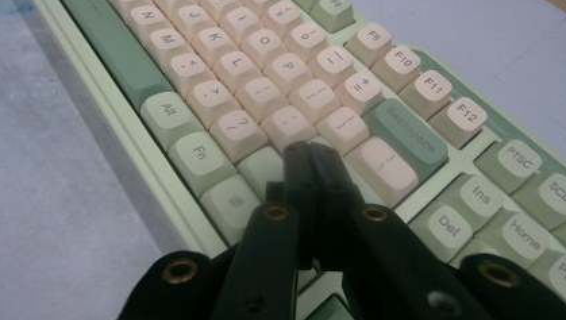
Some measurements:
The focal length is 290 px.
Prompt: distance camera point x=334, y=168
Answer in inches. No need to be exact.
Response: Roughly 3 inches.

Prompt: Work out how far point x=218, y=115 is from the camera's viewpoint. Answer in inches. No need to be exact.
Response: I'd say 5 inches.

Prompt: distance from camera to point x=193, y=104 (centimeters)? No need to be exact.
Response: 12 centimeters, roughly.

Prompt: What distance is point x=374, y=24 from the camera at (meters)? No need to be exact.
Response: It's roughly 0.15 meters from the lens.

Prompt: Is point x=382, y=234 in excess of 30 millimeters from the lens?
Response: Yep.

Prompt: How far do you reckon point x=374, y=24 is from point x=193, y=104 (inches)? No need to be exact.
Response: Somewhere around 4 inches.

